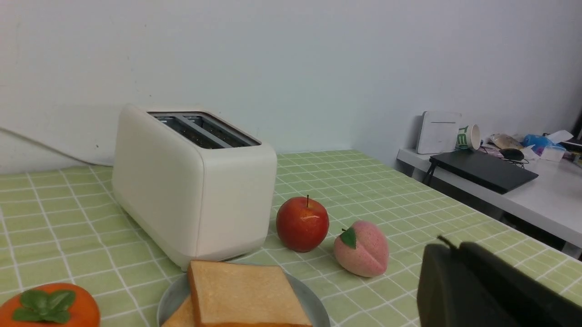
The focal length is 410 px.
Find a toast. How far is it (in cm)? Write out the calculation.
Pixel: (243, 294)
Edges: (191, 293), (294, 293)
Apparent span = 294 - 191 = 103 px
Physical span ≈ 11.4 cm
Distance from the camera = focal length · physical span / apparent span = 410 · 11.4 / 103 = 45.4 cm
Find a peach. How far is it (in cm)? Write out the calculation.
Pixel: (360, 245)
Edges: (344, 231), (384, 271)
Apparent span = √((384 - 344)² + (271 - 231)²) = 57 px
Physical span ≈ 7.8 cm
Distance from the camera = focal length · physical span / apparent span = 410 · 7.8 / 57 = 56.1 cm
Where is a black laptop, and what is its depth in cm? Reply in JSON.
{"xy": [482, 168], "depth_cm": 126.2}
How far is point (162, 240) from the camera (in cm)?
51.6
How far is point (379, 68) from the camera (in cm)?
112.0
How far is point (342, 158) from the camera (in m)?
1.089
